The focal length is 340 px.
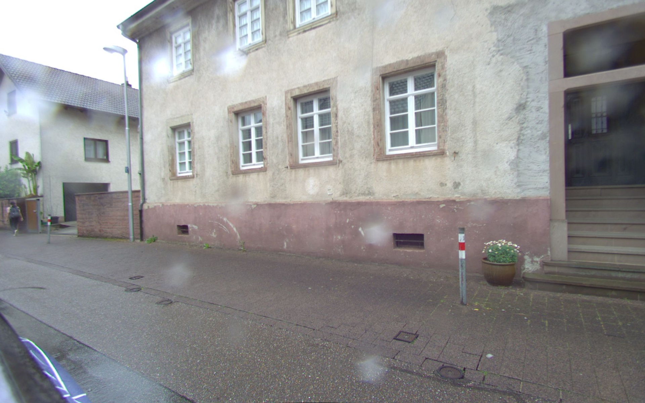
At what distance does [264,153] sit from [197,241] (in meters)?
3.44

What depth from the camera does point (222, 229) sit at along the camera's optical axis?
29.1 feet

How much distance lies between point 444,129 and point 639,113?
129 inches

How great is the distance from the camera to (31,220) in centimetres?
1611

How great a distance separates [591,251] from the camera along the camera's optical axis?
4.74 metres

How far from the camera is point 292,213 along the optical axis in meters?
7.52

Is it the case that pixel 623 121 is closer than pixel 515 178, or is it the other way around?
pixel 515 178

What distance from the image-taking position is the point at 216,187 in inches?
358

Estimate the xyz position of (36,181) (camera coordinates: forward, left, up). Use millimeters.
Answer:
(17770, 14876, 950)

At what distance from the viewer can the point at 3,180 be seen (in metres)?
18.5

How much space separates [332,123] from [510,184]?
11.4 feet

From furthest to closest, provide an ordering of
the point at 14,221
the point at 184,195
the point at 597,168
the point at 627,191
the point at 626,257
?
the point at 14,221 > the point at 184,195 > the point at 597,168 > the point at 627,191 > the point at 626,257

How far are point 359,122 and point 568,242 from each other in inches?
152

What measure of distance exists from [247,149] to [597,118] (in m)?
7.59

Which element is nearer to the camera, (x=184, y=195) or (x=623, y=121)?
(x=623, y=121)

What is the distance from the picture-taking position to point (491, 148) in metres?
5.27

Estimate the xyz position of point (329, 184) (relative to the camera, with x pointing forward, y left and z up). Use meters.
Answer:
(6.99, -0.25, 0.31)

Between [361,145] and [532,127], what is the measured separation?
9.27 feet

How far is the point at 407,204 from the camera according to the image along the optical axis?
597cm

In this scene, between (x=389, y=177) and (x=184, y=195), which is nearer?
(x=389, y=177)

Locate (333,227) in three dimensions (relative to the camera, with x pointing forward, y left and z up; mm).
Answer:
(6901, -321, -554)

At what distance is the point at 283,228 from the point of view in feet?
25.1

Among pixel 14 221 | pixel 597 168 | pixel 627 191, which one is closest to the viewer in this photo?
pixel 627 191
